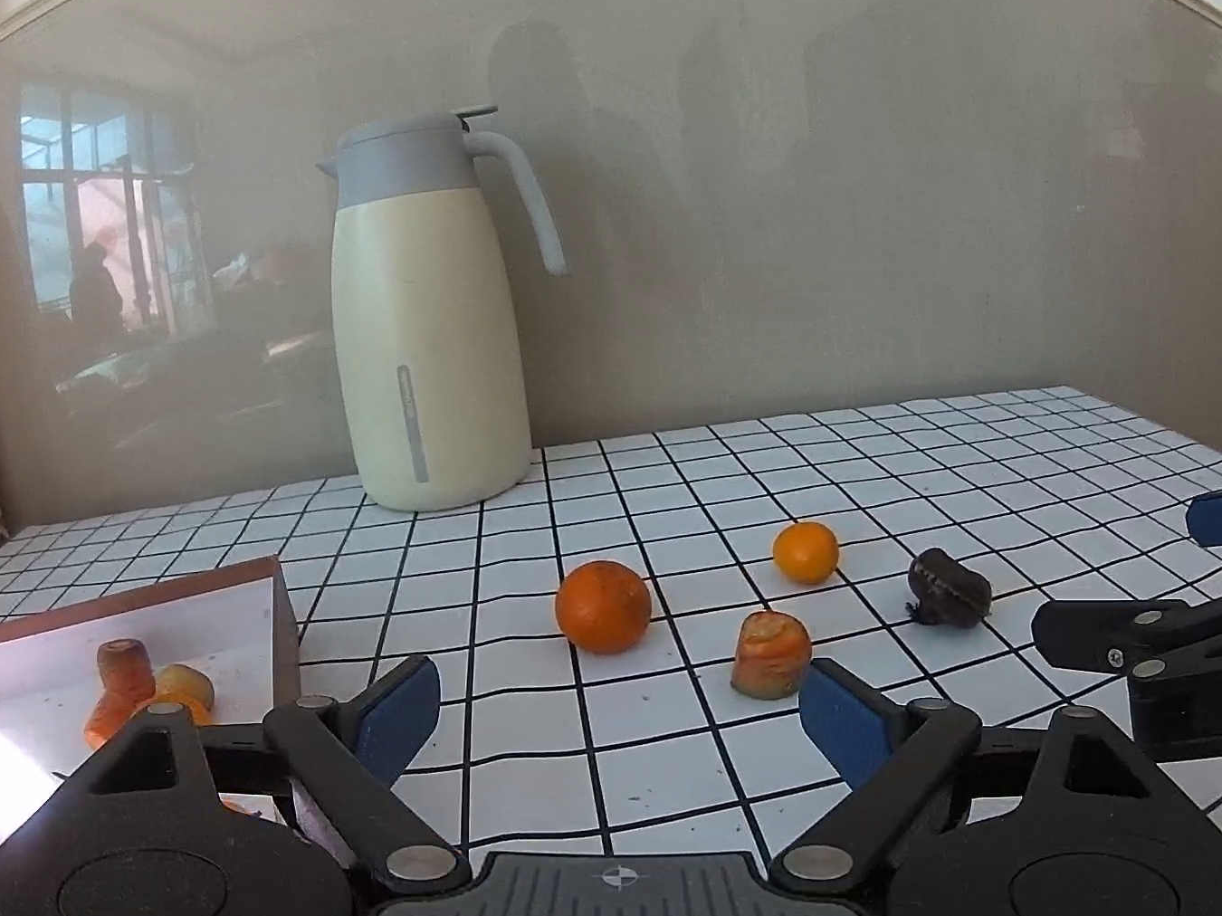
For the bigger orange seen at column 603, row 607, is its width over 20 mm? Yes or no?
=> yes
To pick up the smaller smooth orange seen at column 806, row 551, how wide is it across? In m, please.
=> ~0.032 m
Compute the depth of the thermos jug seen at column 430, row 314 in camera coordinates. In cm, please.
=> ~40.4 cm
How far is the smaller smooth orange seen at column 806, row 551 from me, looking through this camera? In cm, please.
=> ~31.8 cm
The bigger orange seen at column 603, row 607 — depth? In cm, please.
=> ~27.8 cm
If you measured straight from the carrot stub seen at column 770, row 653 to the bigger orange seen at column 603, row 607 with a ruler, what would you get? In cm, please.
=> ~7.2 cm
